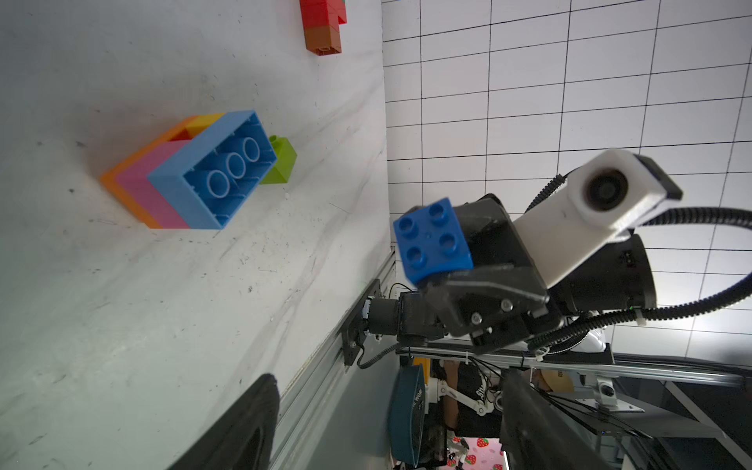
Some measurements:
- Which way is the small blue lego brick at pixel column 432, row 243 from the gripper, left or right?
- Right
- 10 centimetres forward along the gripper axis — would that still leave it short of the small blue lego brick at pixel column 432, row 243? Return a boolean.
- False
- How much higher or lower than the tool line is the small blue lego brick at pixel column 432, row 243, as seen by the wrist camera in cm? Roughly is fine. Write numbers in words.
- Up: three centimetres
